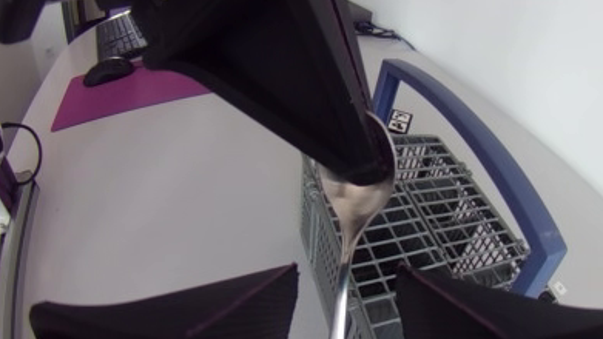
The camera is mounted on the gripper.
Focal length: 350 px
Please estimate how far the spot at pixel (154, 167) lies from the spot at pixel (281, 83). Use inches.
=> 16 in
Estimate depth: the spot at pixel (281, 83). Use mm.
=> 120 mm
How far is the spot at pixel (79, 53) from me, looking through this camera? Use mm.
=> 846 mm
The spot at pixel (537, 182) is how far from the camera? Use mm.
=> 483 mm
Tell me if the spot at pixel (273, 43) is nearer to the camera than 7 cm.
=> no
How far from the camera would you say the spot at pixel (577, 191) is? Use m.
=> 0.47 m
